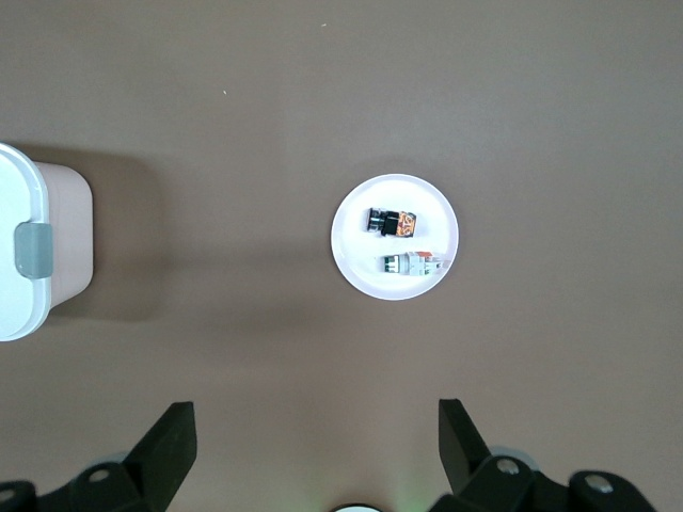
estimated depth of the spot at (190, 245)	0.627 m
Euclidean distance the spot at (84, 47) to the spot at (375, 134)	0.431 m
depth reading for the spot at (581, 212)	0.607 m
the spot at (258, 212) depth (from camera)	0.617 m
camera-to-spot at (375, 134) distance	0.595 m
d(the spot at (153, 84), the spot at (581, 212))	0.651 m
